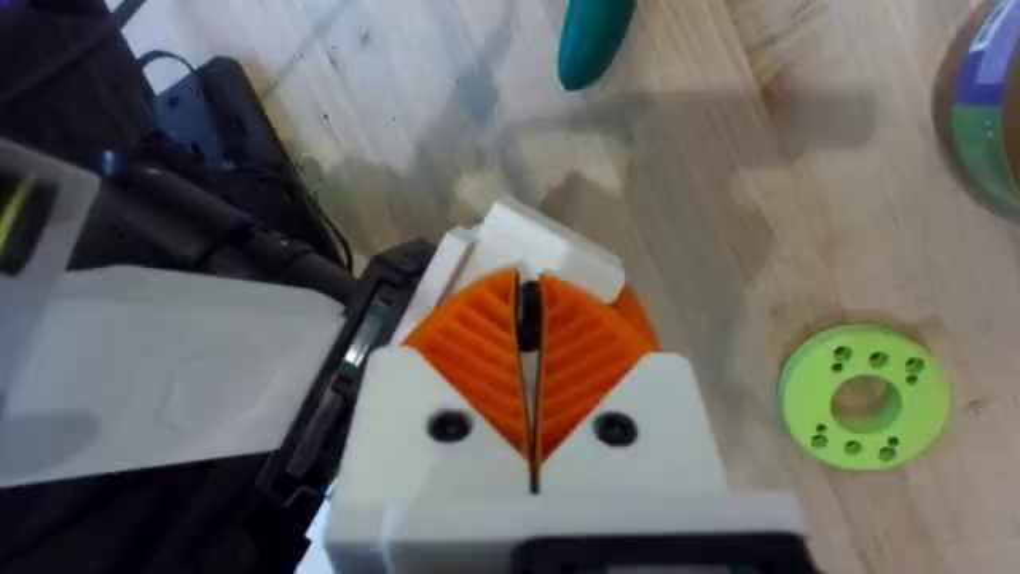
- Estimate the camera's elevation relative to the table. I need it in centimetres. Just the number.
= 36.6
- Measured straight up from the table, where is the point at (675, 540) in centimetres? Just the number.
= 30.1
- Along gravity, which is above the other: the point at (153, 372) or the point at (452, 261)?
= point at (153, 372)
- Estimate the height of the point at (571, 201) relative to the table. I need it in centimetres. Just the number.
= 0.0
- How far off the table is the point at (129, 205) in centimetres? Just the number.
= 19.2
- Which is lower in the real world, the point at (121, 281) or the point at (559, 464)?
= point at (121, 281)
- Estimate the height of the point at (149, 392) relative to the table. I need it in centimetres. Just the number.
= 24.7
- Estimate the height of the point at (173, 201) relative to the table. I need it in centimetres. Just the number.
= 18.2
